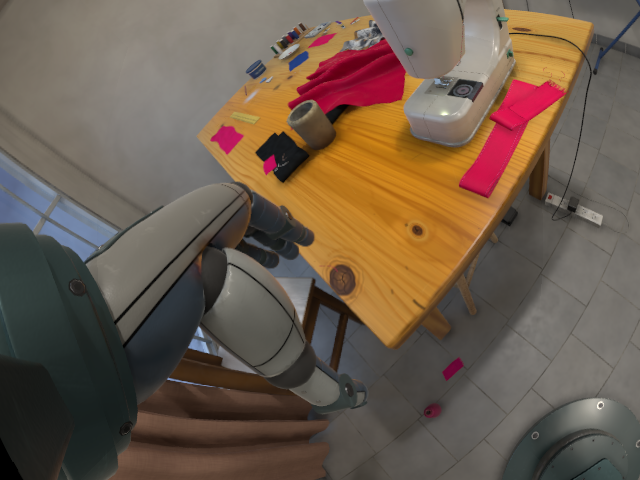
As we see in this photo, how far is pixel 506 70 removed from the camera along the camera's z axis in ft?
1.25

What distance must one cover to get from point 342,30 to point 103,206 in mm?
1624

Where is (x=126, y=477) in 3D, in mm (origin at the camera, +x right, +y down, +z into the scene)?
(-428, 526, 364)

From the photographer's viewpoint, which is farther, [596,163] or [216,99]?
[216,99]

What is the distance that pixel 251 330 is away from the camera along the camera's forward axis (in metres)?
0.08

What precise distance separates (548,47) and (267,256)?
27.00 inches

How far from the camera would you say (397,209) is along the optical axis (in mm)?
410

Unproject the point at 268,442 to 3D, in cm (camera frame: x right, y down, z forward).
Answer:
(-18.4, 72.3, 82.4)

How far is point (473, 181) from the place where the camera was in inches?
13.47

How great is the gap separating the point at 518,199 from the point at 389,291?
1027 mm

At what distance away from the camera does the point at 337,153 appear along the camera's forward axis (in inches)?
21.86

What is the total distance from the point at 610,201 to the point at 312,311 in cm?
128.9

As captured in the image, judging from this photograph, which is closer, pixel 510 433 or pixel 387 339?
pixel 387 339

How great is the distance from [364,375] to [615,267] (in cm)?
109.9

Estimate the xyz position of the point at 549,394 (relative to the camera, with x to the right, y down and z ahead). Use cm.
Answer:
(76.4, 51.5, 62.6)

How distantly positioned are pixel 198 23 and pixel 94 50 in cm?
70.8

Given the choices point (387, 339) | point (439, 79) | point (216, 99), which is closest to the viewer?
point (387, 339)

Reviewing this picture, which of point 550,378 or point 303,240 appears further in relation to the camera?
point 550,378

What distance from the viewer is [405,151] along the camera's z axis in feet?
1.49

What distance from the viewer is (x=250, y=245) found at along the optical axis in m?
0.19

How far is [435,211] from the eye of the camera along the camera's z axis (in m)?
0.37

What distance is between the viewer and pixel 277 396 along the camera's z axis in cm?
91.4

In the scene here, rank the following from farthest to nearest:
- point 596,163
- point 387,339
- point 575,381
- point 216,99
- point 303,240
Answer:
point 216,99 → point 596,163 → point 575,381 → point 387,339 → point 303,240
